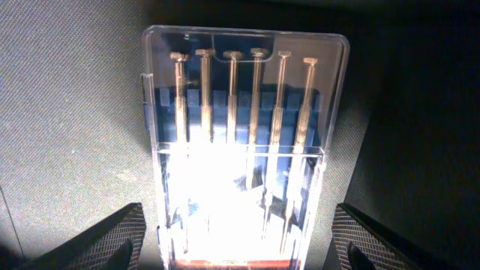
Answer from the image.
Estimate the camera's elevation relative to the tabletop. About 10.4cm.
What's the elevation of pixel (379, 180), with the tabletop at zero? About 1.9cm.
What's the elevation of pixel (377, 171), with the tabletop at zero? About 1.6cm.
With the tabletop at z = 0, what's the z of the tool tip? About 3.0cm.
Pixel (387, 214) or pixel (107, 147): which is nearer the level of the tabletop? Pixel (107, 147).
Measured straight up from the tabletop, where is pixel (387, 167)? About 2.0cm.
